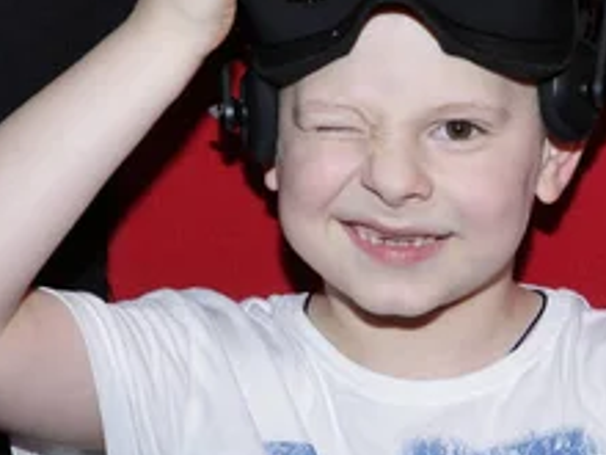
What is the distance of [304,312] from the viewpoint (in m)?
1.31

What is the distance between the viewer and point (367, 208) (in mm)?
1179

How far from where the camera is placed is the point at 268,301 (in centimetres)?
133

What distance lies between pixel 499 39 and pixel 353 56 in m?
0.09

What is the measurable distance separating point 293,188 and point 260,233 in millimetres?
180

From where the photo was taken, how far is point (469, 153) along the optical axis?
118 cm

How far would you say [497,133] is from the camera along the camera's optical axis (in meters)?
1.19

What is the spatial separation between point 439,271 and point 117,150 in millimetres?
208

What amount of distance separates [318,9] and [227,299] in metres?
0.25

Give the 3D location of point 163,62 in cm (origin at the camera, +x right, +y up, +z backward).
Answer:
(-8, 9, -113)

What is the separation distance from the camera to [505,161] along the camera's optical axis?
119 cm

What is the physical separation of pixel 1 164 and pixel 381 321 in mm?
277

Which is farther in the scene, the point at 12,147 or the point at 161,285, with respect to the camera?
the point at 161,285

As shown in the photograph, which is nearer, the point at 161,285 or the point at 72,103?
the point at 72,103

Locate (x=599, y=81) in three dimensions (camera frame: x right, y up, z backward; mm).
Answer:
(176, 87, -1193)

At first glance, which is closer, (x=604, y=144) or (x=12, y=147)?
(x=12, y=147)

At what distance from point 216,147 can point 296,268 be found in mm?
101

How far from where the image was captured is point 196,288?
134 centimetres

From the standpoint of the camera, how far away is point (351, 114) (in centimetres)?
118

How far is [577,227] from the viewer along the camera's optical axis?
1.35 m

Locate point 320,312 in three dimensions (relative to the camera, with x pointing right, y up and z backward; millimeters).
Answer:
(12, -55, -1308)
